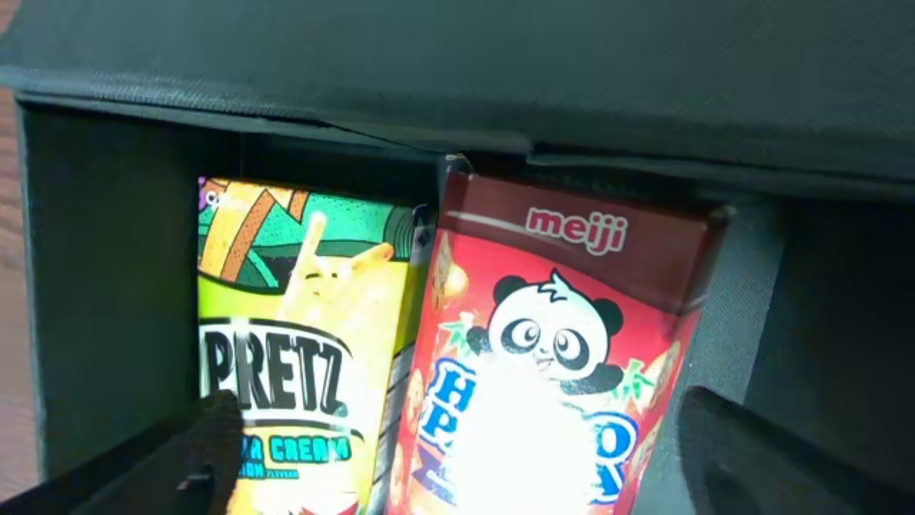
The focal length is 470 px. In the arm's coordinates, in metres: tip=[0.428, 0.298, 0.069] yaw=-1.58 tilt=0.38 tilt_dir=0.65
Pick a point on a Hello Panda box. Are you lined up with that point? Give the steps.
Hello Panda box: pixel (569, 272)
Spot straight below the gripper: (478, 374)
Error right in the image ~ 0.022 m
Error up in the image ~ 0.028 m
Image right, in the arm's axes = (cos(yaw), sin(yaw)) = (cos(-1.58), sin(-1.58)) = (-0.009, -1.000)
Image up, in the arm's axes = (-sin(yaw), cos(yaw)) = (1.000, -0.009)
Move = error right * image right + error up * image up = 0.022 * (-0.009, -1.000) + 0.028 * (1.000, -0.009) = (0.028, -0.022) m
New position = tip + move = (0.428, 0.298) + (0.028, -0.022) = (0.456, 0.276) m
Distance to move = sqrt(0.028**2 + (-0.022)**2) = 0.036 m
Lined up (within 0.02 m)? 0.036 >= 0.02, so no
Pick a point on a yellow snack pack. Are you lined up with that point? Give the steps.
Yellow snack pack: pixel (306, 273)
Spot straight below the gripper: (478, 374)
Error right in the image ~ -0.057 m
Error up in the image ~ 0.021 m
Image right, in the arm's axes = (cos(yaw), sin(yaw)) = (cos(-1.58), sin(-1.58)) = (-0.009, -1.000)
Image up, in the arm's axes = (-sin(yaw), cos(yaw)) = (1.000, -0.009)
Move = error right * image right + error up * image up = -0.057 * (-0.009, -1.000) + 0.021 * (1.000, -0.009) = (0.022, 0.057) m
New position = tip + move = (0.428, 0.298) + (0.022, 0.057) = (0.450, 0.355) m
Distance to move = sqrt(0.022**2 + 0.057**2) = 0.061 m
Lined up (within 0.02 m)? 0.061 >= 0.02, so no
